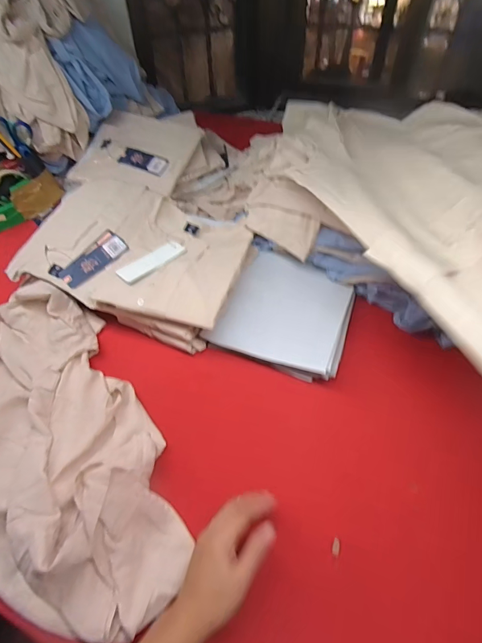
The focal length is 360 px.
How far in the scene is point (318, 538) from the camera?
1.593 ft

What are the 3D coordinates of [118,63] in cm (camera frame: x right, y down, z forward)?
(-28.7, -60.6, 80.9)

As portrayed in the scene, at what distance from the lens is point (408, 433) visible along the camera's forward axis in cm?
49.9

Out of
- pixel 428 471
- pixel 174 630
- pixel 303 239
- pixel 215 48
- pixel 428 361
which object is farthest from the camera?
pixel 215 48

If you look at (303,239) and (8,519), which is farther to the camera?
(303,239)

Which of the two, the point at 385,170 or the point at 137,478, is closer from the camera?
the point at 137,478

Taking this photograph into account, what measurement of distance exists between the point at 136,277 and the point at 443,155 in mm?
497

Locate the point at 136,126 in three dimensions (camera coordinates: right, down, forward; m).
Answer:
(-0.248, -0.463, 0.824)

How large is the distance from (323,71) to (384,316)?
1.164 m

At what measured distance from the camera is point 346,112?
26.91 inches

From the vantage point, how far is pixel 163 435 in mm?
506

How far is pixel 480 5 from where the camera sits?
1.067 meters

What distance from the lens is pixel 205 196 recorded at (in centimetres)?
79.8

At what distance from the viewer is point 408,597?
439 mm

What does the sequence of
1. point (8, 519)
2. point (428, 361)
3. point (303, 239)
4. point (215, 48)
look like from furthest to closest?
point (215, 48)
point (303, 239)
point (428, 361)
point (8, 519)

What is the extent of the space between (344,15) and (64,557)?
1701 millimetres

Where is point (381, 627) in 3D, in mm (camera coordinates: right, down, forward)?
(166, 361, 436)

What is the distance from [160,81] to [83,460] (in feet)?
4.601

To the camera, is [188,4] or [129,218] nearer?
[129,218]

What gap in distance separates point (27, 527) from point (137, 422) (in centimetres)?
16.7

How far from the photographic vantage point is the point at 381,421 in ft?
1.690

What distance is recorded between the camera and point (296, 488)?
0.508 meters

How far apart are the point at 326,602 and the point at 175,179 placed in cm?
77.0
